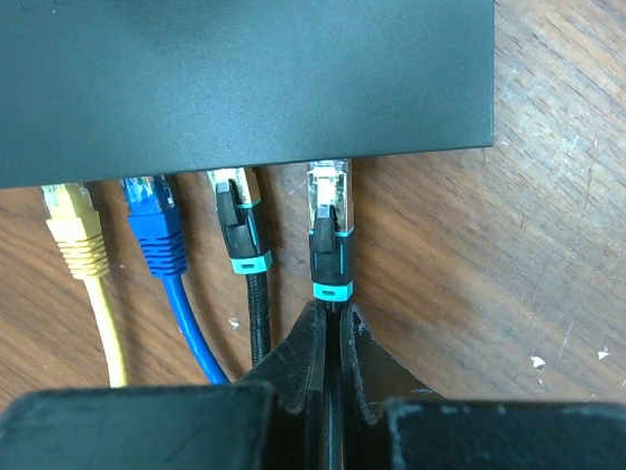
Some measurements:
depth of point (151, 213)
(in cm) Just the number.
14.2
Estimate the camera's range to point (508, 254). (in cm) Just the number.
13.1
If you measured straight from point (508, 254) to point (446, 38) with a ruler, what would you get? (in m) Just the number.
0.067
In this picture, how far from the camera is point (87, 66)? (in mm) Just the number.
121
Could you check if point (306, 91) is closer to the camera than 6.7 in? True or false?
True.
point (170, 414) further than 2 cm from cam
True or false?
True.
